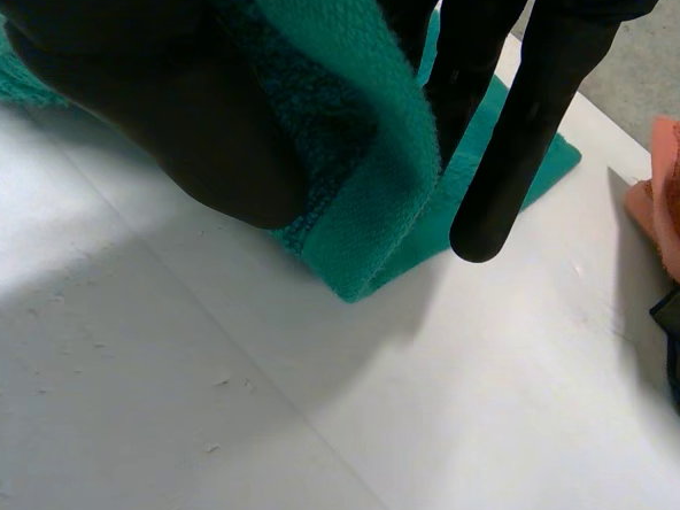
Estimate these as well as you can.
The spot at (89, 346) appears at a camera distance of four inches.
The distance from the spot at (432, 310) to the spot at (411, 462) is two inches.
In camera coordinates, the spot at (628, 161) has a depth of sixteen inches.
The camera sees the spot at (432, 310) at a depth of six inches.
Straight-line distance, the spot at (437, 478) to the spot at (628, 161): fifteen inches.
